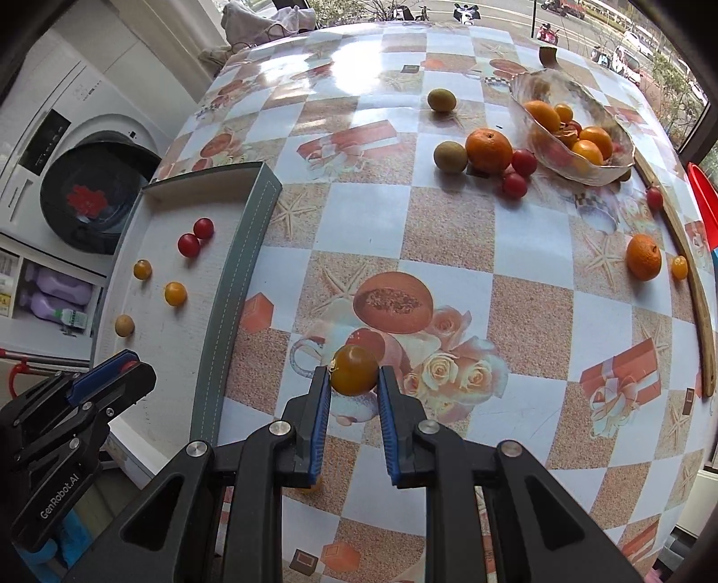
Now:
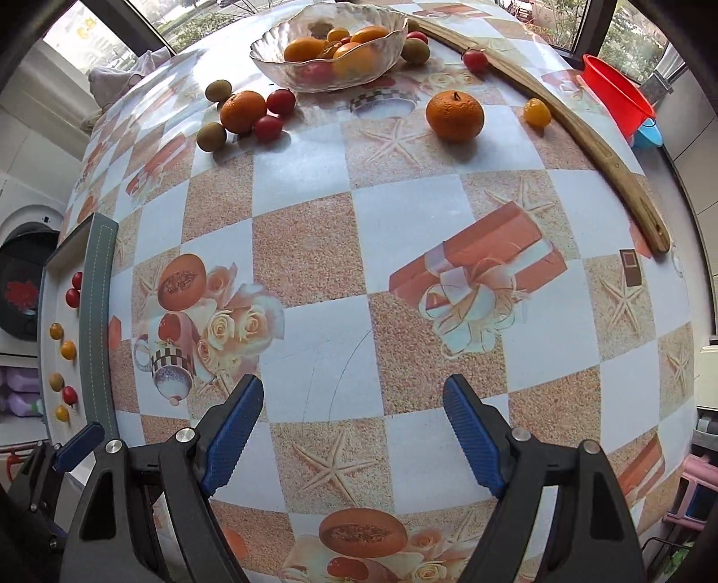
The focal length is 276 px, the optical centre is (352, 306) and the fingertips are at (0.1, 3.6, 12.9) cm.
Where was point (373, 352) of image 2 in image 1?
[556, 424]
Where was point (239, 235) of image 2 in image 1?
[477, 284]
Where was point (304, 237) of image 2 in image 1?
[536, 317]
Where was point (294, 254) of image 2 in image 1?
[526, 328]
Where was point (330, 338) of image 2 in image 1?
[534, 407]
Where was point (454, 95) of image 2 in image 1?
[653, 246]
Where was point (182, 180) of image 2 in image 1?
[399, 182]
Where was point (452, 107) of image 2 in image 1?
[650, 258]
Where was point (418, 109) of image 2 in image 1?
[618, 232]
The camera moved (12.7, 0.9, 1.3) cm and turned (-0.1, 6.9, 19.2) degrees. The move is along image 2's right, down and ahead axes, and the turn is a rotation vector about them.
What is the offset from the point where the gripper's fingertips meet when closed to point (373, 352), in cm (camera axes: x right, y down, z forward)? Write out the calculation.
Same point in image 1: (556, 424)
Lens distortion: too large to triangulate
Depth by eye: about 13.8 cm
Right of the camera = (x - centre x) * depth / focal length = (373 - 352) * 13.8 / 276 = 1.1 cm
Down from the camera = (y - centre y) * depth / focal length = (352 - 306) * 13.8 / 276 = 2.3 cm
From the fingertips = (right, down, depth) - fingertips = (1.1, 2.3, 13.8) - (0.1, 3.6, 12.9) = (1.0, -1.3, 0.9) cm
If I closed now, would that point be between the fingertips? maybe
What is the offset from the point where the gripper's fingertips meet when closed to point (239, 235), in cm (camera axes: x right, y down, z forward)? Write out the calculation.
Same point in image 1: (477, 284)
Lens distortion: too large to triangulate
Depth by eye: about 16.5 cm
Right of the camera: about -7.3 cm
Down from the camera: about -4.6 cm
From the fingertips = (right, down, depth) - fingertips = (-7.3, -4.6, 16.5) - (0.1, 3.6, 12.9) = (-7.4, -8.2, 3.6) cm
If I closed now, would that point be between the fingertips? no
